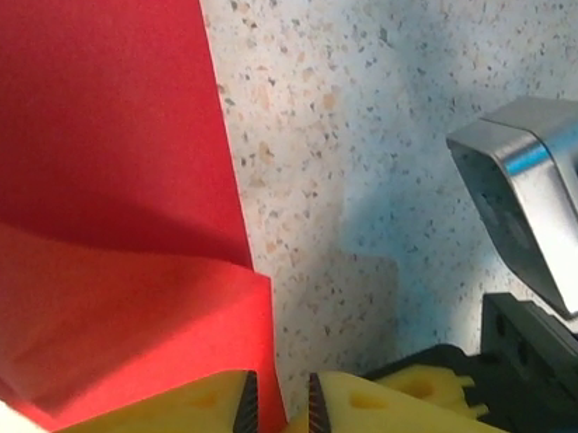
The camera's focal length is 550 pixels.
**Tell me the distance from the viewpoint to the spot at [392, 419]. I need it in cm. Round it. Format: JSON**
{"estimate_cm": 7}

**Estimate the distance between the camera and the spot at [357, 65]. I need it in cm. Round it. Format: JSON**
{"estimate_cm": 14}

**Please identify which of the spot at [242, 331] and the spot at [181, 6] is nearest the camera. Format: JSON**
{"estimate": "spot at [181, 6]"}

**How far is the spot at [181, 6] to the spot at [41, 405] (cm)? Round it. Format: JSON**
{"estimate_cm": 8}

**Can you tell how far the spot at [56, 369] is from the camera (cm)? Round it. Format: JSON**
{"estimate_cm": 10}

